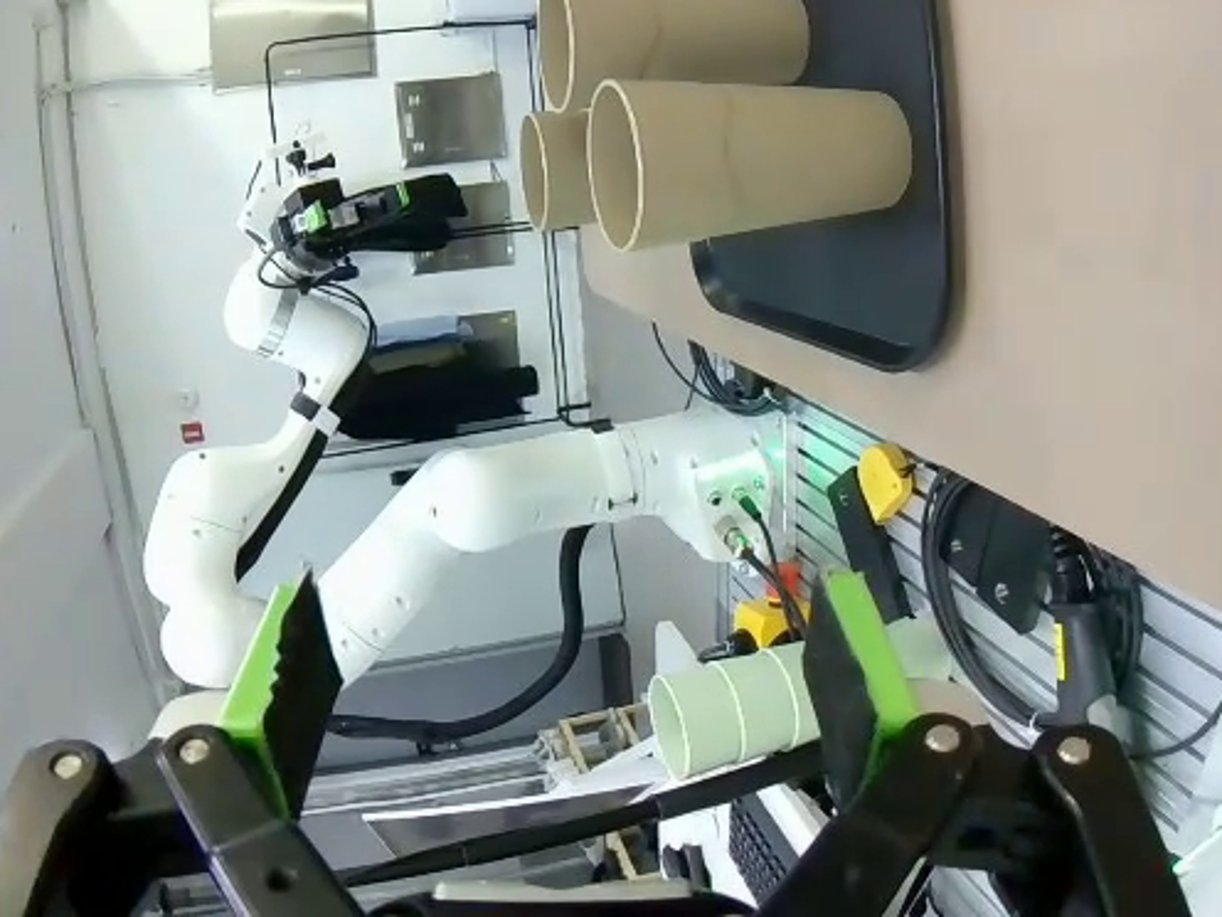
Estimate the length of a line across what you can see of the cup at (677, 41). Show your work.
Real size ≈ 16.9 cm
Endpoints: (540, 41), (809, 41)
Size in the image = 809 - 540 = 269 px
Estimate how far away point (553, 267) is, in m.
4.237
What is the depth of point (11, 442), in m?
3.029
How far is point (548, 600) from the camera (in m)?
4.610
